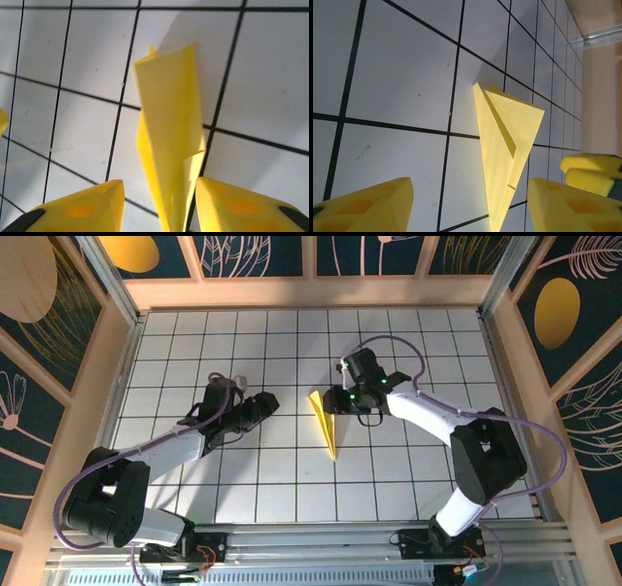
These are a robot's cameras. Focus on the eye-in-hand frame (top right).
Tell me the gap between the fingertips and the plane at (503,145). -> 13.7 cm
